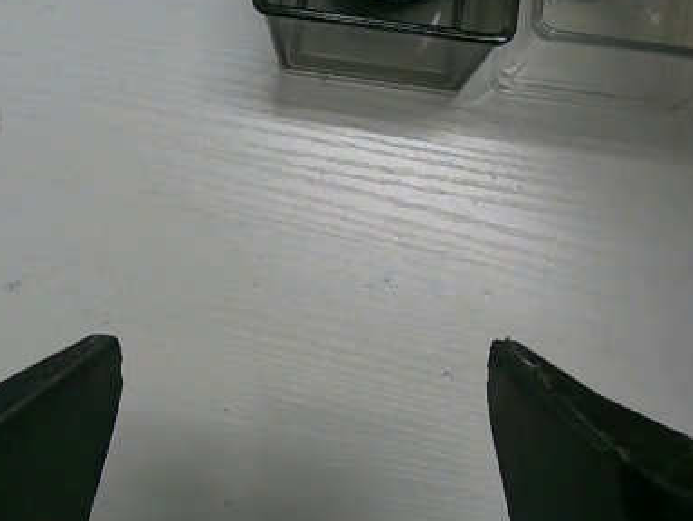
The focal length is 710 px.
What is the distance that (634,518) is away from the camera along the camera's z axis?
7.7 centimetres

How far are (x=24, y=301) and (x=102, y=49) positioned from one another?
10.2 cm

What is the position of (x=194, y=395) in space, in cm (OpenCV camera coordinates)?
(-5.8, 5.2, 27.0)

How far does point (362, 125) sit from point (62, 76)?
0.119 m

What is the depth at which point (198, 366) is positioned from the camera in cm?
27.0

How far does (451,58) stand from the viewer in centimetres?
23.6

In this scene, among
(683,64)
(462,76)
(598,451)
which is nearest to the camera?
(598,451)

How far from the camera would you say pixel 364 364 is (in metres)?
0.272

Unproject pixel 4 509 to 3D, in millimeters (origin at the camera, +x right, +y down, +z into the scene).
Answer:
(-48, 35, 96)

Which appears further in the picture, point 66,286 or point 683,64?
point 66,286

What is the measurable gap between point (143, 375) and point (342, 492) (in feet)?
0.290

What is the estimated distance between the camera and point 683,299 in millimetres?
277

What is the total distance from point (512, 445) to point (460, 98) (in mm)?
179

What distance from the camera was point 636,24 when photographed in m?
0.281

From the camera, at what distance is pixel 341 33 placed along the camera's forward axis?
22.2cm

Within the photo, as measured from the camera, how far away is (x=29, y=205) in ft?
0.890

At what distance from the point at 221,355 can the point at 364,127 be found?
104 millimetres

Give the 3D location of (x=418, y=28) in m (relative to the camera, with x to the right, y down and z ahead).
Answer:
(0.021, -0.069, 0.214)

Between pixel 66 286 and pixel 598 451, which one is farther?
pixel 66 286

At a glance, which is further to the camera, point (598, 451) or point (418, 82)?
point (418, 82)

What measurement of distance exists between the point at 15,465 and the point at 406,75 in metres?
0.206

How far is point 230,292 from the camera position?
0.892ft

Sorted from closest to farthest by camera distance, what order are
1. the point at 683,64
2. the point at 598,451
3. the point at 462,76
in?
the point at 598,451 → the point at 683,64 → the point at 462,76
